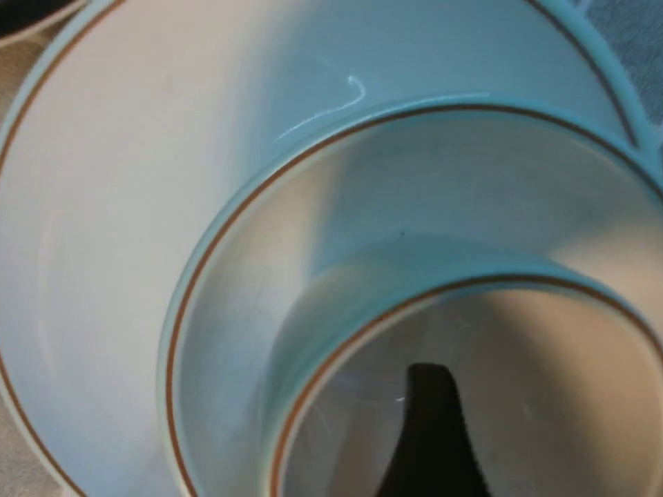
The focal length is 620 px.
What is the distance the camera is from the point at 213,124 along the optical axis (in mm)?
160

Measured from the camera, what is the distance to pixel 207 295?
0.545 feet

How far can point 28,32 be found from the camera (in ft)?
0.454

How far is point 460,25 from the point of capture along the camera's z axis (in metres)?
0.152

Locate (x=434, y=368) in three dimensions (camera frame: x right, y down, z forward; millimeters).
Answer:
(18, 22, 111)

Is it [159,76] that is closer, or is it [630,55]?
[159,76]

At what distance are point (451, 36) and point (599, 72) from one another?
0.038m

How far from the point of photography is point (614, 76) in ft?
0.510

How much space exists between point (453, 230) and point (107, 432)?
110 millimetres

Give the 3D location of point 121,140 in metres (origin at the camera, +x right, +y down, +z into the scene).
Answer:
(-0.052, -0.027, 0.155)

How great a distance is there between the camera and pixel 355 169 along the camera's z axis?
15.9cm

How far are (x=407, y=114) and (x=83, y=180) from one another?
0.269 ft

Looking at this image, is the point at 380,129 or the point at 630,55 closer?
the point at 380,129

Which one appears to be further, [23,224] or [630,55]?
[630,55]

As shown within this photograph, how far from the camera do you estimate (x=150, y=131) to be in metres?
0.157

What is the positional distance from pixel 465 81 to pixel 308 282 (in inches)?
2.57

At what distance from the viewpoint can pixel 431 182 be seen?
6.26 inches

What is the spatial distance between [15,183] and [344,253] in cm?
8.2

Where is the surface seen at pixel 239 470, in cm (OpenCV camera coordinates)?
(-2.6, 6.3, 17.7)

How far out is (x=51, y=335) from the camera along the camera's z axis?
16.4 centimetres

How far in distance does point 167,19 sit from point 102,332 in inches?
3.28
